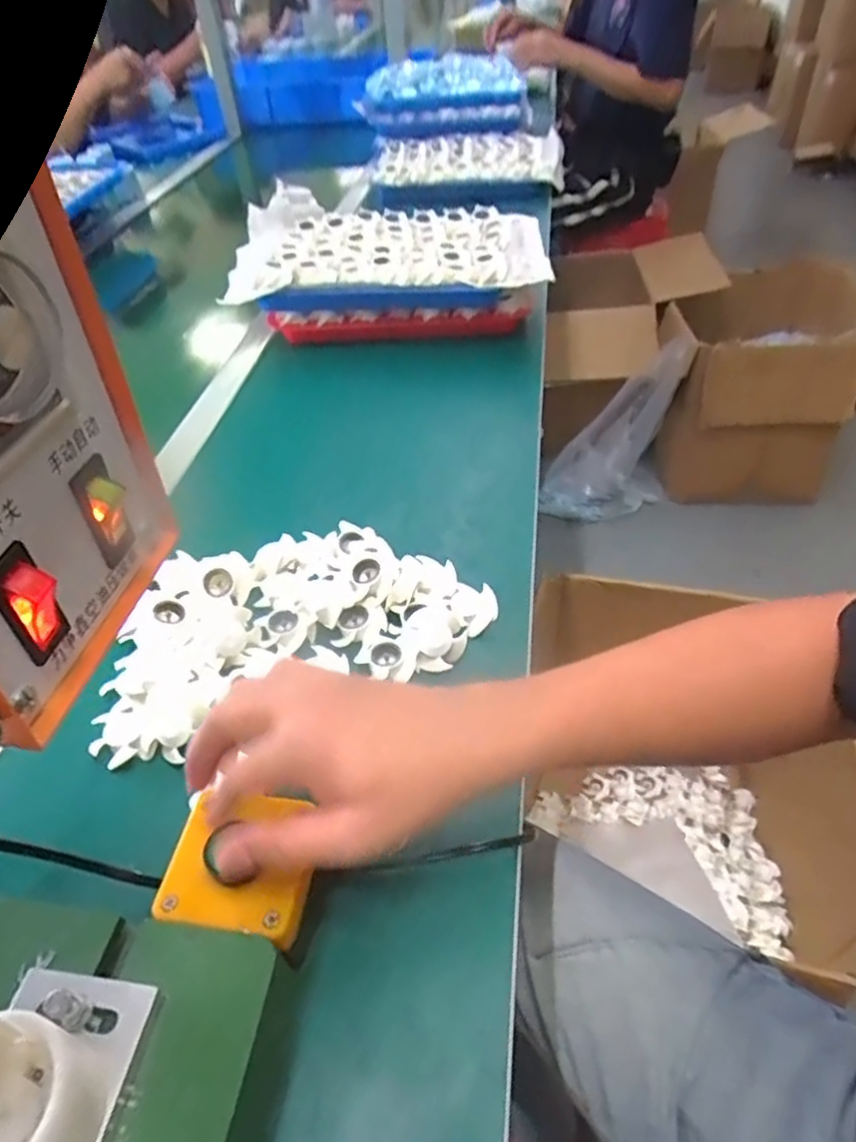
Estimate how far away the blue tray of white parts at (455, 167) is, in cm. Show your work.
Endpoints: (369, 175), (562, 163)
True size: about 38.0 cm
Size in pixels = sqrt((562 - 369)^2 + (175 - 163)^2) = 193 px
Focal length: about 690 px
Distance from the camera = focal length * true size / size in pixels = 690 * 38.0 / 193 = 135.9 cm
